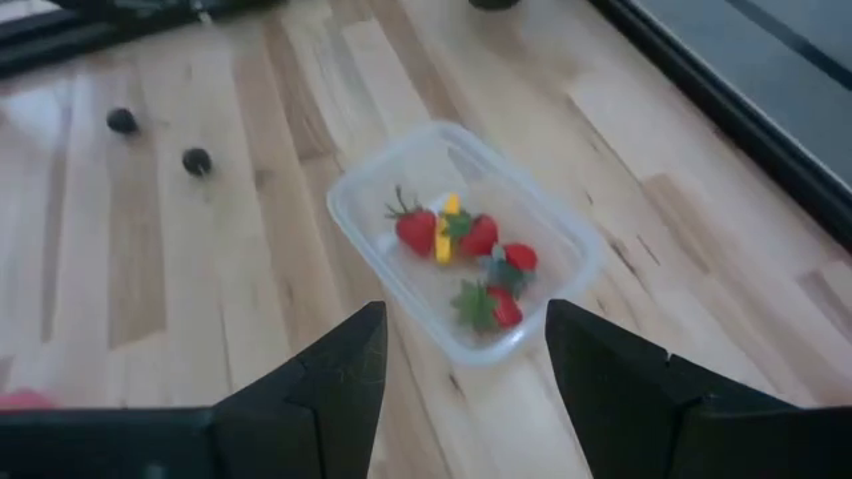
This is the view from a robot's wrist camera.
With col = 1 - int(2 * x / width), which index would the dark berry at pixel [196, 157] get, column 1 or column 0? Answer: column 1
Which way should the dark berry at pixel [196, 157] slide to reach the nearer side edge of the photo, left or right? Answer: left
